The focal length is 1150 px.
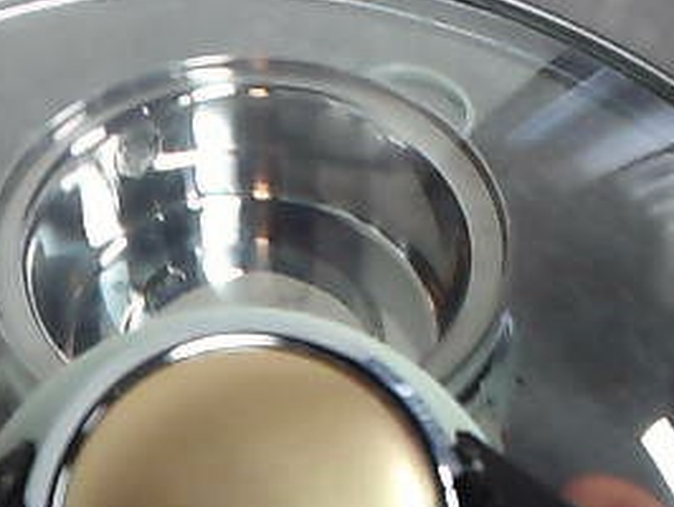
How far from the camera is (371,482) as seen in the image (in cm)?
11.0

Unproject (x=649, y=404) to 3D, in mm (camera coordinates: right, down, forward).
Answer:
(53, 26, 202)

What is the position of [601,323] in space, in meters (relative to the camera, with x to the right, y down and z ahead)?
(0.046, 0.012, 0.207)

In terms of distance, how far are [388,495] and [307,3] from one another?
0.432ft

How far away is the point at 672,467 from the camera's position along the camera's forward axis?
0.646 ft

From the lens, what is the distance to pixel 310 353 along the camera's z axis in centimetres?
11.6

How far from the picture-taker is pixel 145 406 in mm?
111

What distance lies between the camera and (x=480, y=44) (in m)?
0.221

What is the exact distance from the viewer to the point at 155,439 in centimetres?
11.0

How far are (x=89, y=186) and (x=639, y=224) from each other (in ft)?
0.323

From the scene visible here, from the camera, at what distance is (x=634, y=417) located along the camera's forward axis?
0.201 m

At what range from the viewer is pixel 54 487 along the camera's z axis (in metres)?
0.109

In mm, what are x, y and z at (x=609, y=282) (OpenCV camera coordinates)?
(48, 5, 209)

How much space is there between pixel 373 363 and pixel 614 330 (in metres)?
0.100

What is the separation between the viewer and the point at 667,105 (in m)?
0.216
